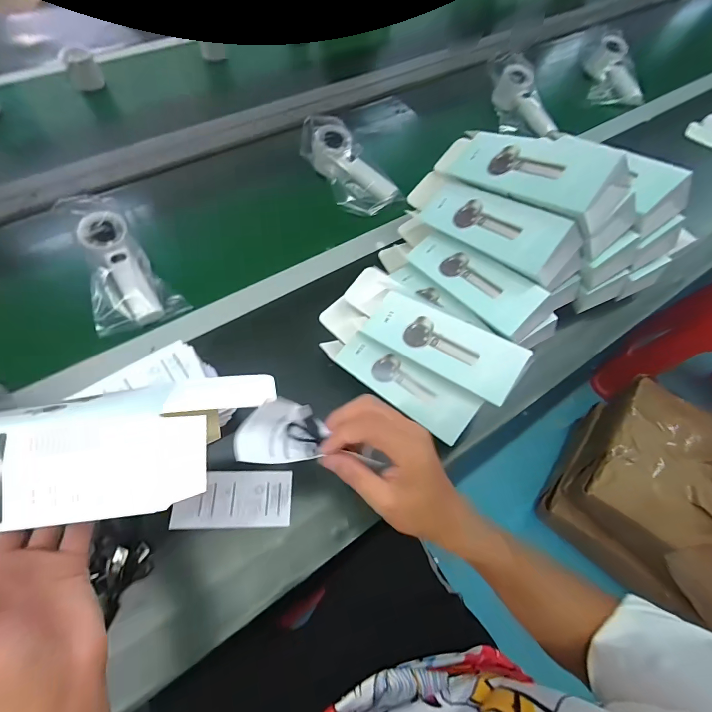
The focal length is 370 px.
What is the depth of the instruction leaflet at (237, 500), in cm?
38.3
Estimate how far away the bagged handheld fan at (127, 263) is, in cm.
47.6
